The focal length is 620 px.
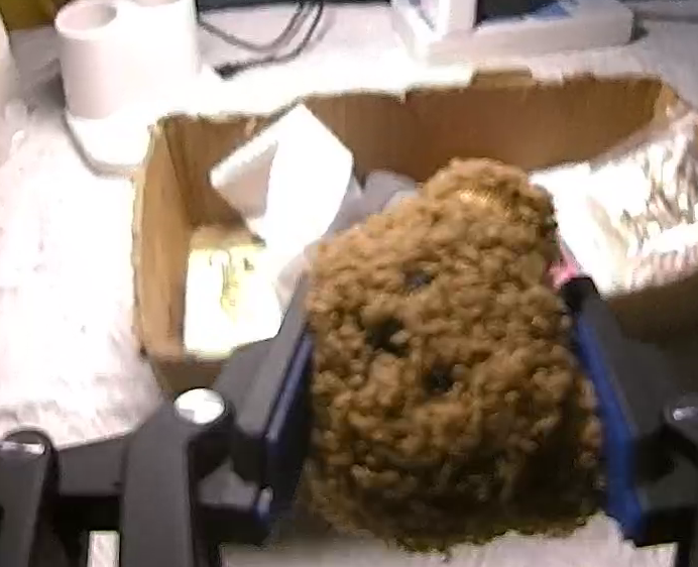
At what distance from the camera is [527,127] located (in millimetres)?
293

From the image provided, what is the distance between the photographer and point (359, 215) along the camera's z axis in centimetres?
25.8

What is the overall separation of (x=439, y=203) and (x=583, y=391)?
43mm

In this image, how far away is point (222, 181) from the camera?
27.7 cm

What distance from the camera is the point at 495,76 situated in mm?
275

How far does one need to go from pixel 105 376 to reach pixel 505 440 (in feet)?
0.686

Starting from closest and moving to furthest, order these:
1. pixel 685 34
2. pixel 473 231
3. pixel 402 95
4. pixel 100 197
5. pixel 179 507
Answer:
pixel 179 507 < pixel 473 231 < pixel 402 95 < pixel 100 197 < pixel 685 34

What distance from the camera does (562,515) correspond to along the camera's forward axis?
0.089 m

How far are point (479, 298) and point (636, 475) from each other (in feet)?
0.124

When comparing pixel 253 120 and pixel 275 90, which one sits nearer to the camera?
pixel 253 120

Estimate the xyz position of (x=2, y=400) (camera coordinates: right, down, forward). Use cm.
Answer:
(-15.2, 5.9, 24.0)

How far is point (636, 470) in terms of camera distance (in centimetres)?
7.4

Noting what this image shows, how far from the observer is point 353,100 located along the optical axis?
0.269m

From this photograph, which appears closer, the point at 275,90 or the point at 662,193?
the point at 662,193

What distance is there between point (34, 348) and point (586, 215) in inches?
10.31

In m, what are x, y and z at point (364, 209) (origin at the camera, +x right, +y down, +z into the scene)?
(0.006, -0.031, 0.254)

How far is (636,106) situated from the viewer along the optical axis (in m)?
0.293

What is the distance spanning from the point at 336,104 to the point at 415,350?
0.198m

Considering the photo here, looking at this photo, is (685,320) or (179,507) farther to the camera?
(685,320)

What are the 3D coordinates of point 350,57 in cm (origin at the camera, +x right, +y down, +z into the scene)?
(-0.1, -15.9, 41.7)

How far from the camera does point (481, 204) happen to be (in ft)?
0.363

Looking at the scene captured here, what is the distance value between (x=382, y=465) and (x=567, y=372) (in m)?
0.031

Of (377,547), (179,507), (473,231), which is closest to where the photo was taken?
(179,507)
